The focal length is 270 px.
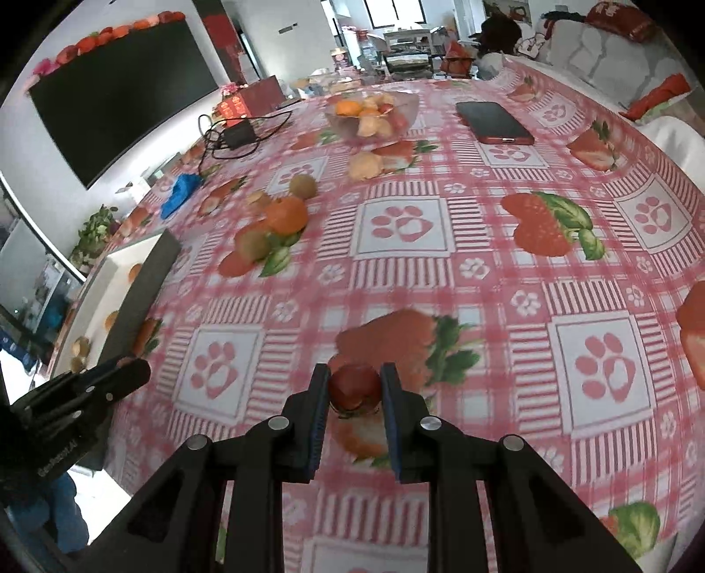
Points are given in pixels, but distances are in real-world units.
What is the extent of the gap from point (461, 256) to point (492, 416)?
0.339 feet

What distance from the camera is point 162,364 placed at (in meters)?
0.184

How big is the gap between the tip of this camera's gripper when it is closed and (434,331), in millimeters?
50

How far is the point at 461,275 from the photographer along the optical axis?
162 millimetres

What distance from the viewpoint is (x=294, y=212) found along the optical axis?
211mm

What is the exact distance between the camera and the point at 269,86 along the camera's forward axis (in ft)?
6.711

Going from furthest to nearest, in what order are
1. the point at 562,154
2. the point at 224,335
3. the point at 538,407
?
1. the point at 562,154
2. the point at 224,335
3. the point at 538,407

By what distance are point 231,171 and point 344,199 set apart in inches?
10.74

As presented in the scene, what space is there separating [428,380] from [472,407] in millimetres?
27

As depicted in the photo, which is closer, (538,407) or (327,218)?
(538,407)

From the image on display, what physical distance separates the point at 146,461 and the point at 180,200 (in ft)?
1.318

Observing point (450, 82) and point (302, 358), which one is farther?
point (450, 82)

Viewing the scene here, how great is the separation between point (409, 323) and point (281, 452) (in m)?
0.104

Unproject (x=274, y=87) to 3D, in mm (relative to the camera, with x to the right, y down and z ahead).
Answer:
(-851, -2259, 2138)

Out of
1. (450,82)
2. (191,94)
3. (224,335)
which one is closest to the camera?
(224,335)

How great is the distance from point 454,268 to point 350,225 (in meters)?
0.092

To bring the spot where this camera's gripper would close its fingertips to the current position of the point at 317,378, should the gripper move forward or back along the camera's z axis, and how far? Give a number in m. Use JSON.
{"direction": "back", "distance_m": 0.028}

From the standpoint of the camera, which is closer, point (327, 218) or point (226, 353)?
point (226, 353)

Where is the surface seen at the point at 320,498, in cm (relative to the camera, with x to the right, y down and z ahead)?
(-1.7, 9.6, 10.7)

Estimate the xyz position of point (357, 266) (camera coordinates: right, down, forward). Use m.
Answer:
(0.002, -0.024, 0.185)

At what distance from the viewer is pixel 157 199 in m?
0.431

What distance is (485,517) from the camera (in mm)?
79

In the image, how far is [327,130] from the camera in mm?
374

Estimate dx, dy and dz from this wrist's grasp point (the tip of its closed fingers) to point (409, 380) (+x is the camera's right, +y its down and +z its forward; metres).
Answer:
(0.027, 0.004, 0.005)

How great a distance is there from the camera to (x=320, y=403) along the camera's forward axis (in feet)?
0.288

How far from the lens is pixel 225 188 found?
34.6 centimetres

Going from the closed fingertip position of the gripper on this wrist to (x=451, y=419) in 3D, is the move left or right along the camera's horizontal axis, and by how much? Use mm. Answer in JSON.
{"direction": "right", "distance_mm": 45}
